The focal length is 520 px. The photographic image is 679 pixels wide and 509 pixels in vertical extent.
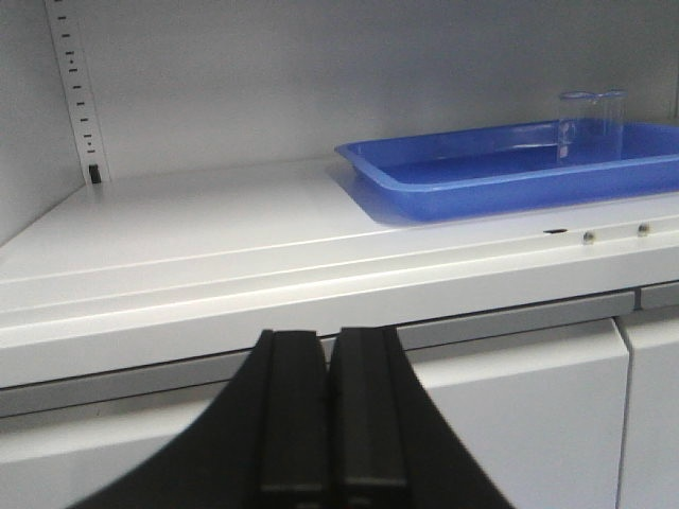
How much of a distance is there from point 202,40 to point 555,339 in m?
0.547

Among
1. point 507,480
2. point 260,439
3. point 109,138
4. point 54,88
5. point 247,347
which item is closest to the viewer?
point 260,439

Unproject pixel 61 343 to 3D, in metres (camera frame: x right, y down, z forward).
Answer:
(-0.145, 0.061, 0.287)

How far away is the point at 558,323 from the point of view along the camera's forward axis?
1.125 feet

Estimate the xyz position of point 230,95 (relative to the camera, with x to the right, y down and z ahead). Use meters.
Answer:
(-0.128, -0.180, 0.696)

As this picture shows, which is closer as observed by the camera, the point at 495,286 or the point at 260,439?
the point at 260,439

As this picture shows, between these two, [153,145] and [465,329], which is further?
[153,145]

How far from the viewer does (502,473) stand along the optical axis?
364 millimetres

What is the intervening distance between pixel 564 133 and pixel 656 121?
0.350 meters

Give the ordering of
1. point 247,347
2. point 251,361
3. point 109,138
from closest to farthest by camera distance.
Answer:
point 251,361 < point 247,347 < point 109,138

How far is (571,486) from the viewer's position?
0.378m

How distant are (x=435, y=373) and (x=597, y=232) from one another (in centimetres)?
14.6

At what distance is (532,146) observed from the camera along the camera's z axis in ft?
2.123

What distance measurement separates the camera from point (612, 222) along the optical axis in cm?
37.3

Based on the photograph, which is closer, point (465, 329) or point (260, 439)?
point (260, 439)

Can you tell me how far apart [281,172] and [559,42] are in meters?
0.446

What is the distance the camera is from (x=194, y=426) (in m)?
0.077

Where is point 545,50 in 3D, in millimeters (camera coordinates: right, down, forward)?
(311, -259, 754)

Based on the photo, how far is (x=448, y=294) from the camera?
0.320 meters

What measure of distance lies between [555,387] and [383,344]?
0.299 metres

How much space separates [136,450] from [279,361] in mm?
257

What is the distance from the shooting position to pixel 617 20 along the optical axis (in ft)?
2.499

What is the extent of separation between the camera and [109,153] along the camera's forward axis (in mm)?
688
